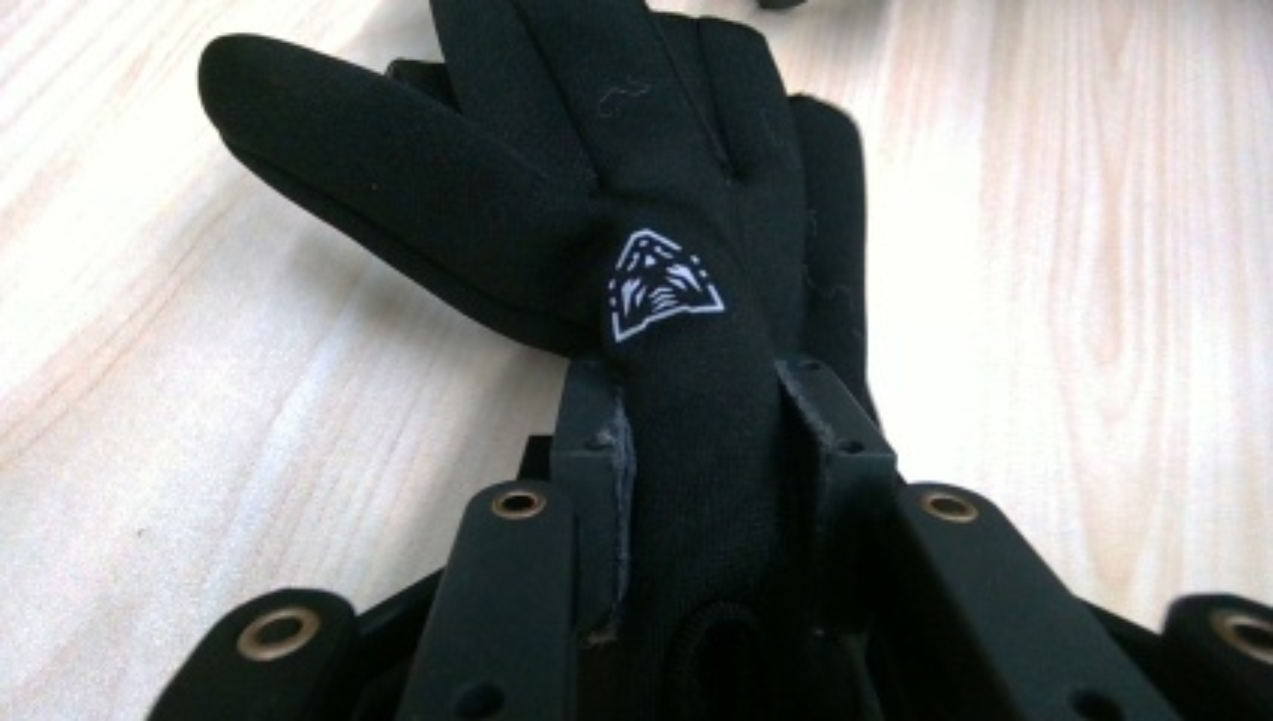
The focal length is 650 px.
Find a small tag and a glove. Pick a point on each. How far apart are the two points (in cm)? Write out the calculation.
Small tag: pixel (662, 283), depth ≈ 9.3 cm
Glove: pixel (595, 181), depth ≈ 11.0 cm
Difference in the image plane ≈ 2.2 cm
Depth difference = 11.0 − 9.3 = 1.7 cm
Distance = √(difference in the image plane² + depth difference²) = √(2.2² + 1.7²) = 2.8 cm
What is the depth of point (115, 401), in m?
0.108
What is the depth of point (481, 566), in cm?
6.1
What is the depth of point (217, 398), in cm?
11.1
